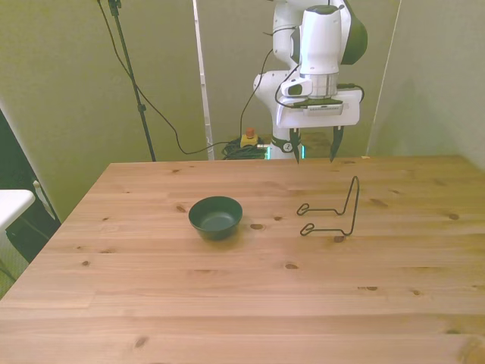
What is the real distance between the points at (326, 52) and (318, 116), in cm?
14.2
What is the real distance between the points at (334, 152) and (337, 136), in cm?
4.2
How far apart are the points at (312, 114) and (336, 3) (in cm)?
29.9
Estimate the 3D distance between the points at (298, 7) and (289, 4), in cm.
2.5
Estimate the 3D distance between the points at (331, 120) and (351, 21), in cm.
23.2
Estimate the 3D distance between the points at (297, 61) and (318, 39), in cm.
9.1
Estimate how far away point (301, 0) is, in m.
0.800
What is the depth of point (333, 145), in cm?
74.3
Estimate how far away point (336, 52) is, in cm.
62.3
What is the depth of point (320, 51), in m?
0.615
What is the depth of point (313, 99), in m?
0.677
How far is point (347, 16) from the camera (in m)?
0.720
